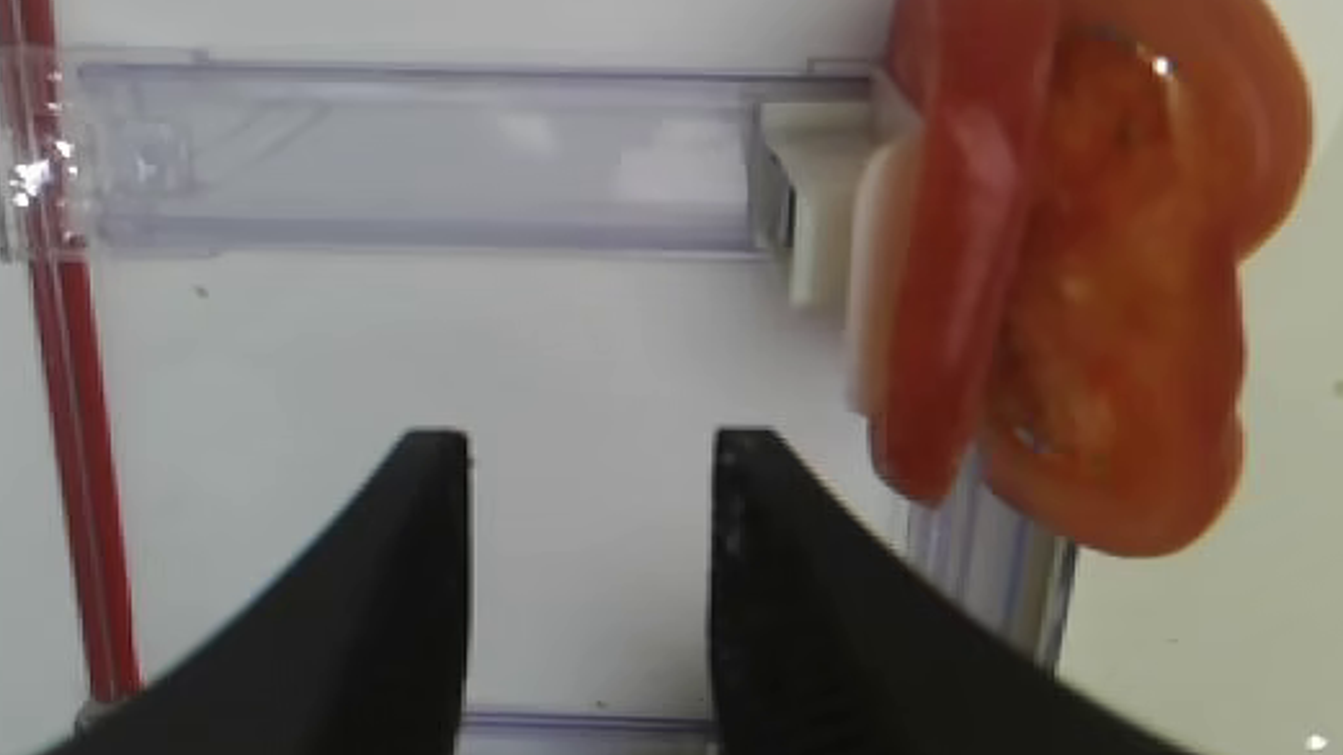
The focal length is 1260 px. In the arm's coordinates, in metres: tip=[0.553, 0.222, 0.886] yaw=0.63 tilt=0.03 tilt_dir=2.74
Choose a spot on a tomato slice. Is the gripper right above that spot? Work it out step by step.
Tomato slice: pixel (973, 32)
Spot straight below the gripper: (592, 177)
Error right in the picture ~ 0.047 m
Error up in the picture ~ 0.037 m
Picture right, in the arm's axes = (cos(yaw), sin(yaw)) = (cos(0.63), sin(0.63)) = (0.808, 0.589)
Picture up, in the arm's axes = (-sin(yaw), cos(yaw)) = (-0.589, 0.808)
Move = error right * picture right + error up * picture up = 0.047 * (0.808, 0.589) + 0.037 * (-0.589, 0.808) = (0.016, 0.058) m
Goal = tip + move = (0.553, 0.222) + (0.016, 0.058) = (0.569, 0.280) m
Distance to move = sqrt(0.016**2 + 0.058**2) = 0.060 m
Lined up (within 0.02 m)? 0.060 >= 0.02, so no
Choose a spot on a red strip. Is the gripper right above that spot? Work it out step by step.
Red strip: pixel (73, 418)
Spot straight below the gripper: (592, 177)
Error right in the picture ~ -0.101 m
Error up in the picture ~ -0.052 m
Picture right, in the arm's axes = (cos(yaw), sin(yaw)) = (cos(0.63), sin(0.63)) = (0.808, 0.589)
Picture up, in the arm's axes = (-sin(yaw), cos(yaw)) = (-0.589, 0.808)
Move = error right * picture right + error up * picture up = -0.101 * (0.808, 0.589) + (-0.052) * (-0.589, 0.808) = (-0.051, -0.102) m
Goal = tip + move = (0.553, 0.222) + (-0.051, -0.102) = (0.502, 0.120) m
Distance to move = sqrt((-0.051)**2 + (-0.102)**2) = 0.114 m
Lined up (within 0.02 m)? 0.114 >= 0.02, so no
